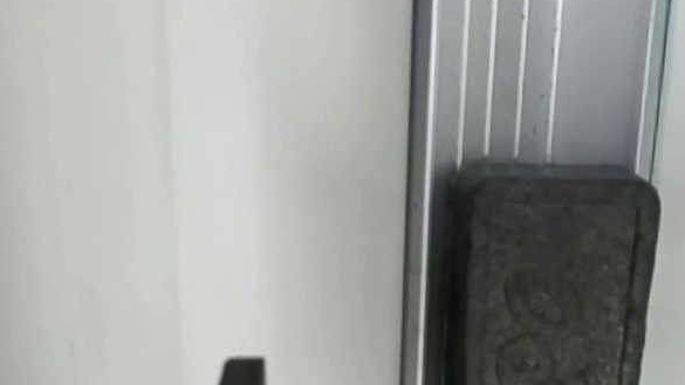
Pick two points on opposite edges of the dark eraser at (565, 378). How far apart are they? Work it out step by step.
Real size: about 5.0 cm
Edge pixels: (446, 373), (637, 381)
Apparent size = sqrt((637 - 446)^2 + (381 - 373)^2) = 191 px
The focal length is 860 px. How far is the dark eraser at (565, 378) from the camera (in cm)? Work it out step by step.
Depth = focal length * real size / apparent size = 860 * 5.0 / 191 = 22.5 cm
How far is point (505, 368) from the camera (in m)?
0.23
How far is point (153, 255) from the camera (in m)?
0.48
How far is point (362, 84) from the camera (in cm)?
32.4
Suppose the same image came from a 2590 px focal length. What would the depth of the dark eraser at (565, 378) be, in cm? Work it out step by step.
Depth = focal length * real size / apparent size = 2590 * 5.0 / 191 = 67.8 cm
